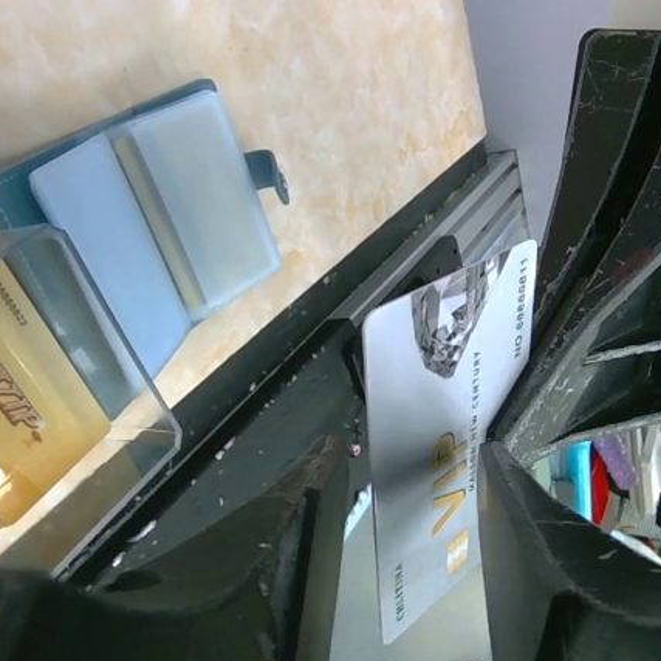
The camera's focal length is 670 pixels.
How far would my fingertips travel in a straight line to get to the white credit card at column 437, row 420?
Estimated at 13 millimeters.
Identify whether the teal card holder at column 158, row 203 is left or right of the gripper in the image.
Should be left.
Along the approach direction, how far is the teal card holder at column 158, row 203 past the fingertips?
172 millimeters.
